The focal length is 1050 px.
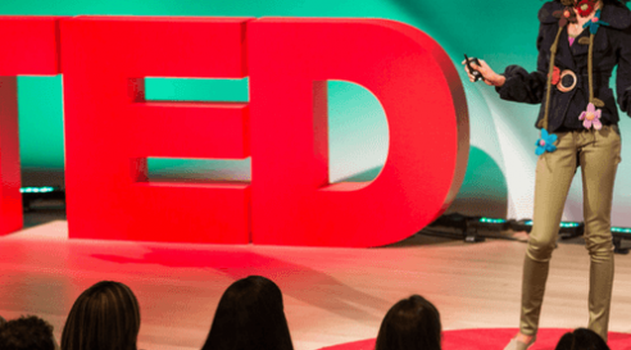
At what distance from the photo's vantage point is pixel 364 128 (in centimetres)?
767

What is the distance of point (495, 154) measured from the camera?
728 cm

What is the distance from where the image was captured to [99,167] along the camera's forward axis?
716cm

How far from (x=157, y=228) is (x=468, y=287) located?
242 centimetres

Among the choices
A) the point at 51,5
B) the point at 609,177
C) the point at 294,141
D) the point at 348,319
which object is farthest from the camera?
the point at 51,5

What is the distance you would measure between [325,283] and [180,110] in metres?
1.84

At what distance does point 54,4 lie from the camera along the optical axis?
8.36 m

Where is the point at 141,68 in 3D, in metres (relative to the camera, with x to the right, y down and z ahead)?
(-1.14, -0.70, 7.04)

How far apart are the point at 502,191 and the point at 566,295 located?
2.00 meters

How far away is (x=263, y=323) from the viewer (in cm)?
278

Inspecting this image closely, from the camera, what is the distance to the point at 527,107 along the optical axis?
7.12 metres

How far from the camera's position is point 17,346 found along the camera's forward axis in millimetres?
2540

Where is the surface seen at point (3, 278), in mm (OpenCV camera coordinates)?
(-1732, 578, 5958)

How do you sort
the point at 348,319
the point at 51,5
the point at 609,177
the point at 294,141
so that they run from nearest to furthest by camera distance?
the point at 609,177 < the point at 348,319 < the point at 294,141 < the point at 51,5

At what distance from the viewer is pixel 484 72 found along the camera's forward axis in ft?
13.6

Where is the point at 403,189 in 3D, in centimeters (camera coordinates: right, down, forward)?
(56, 9, 670)

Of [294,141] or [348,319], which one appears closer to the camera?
[348,319]

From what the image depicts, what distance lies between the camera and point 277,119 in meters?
6.86

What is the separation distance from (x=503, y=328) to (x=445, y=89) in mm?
2206

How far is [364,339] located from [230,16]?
384 centimetres

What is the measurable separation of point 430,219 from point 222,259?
1.32 metres

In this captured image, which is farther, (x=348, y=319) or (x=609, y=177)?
(x=348, y=319)
